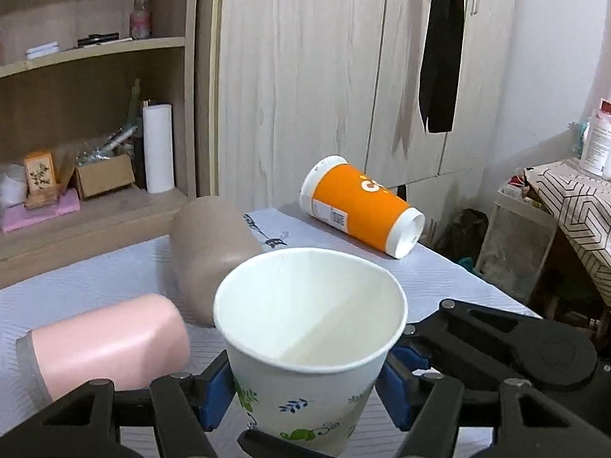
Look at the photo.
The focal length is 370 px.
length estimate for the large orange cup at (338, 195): 15.1 centimetres.
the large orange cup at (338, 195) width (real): 6.7 centimetres.
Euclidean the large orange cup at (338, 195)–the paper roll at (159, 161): 43.6 centimetres.
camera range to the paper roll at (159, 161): 67.5 centimetres.
